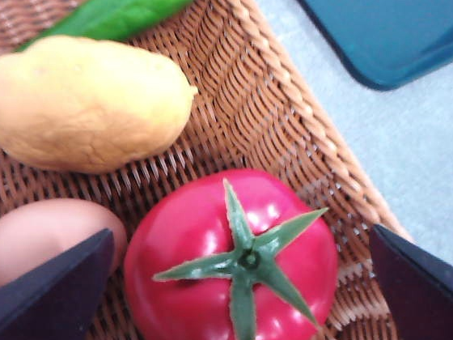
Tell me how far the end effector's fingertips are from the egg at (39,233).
0.092 m.
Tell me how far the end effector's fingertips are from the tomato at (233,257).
0.010 m.
